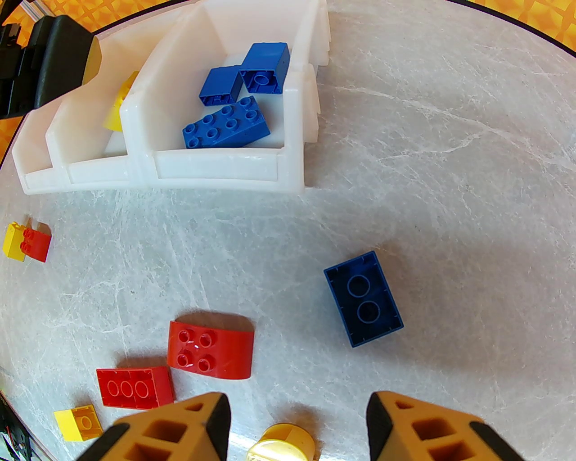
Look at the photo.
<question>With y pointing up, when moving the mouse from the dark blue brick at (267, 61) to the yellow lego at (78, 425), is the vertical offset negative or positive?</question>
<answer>Negative</answer>
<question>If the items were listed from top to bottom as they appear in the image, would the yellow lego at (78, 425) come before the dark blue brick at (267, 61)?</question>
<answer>No</answer>
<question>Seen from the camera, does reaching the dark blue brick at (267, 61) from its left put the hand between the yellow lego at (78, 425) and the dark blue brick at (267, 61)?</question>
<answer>Yes</answer>
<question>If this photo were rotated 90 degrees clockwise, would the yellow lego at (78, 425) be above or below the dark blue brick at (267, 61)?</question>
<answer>Above</answer>
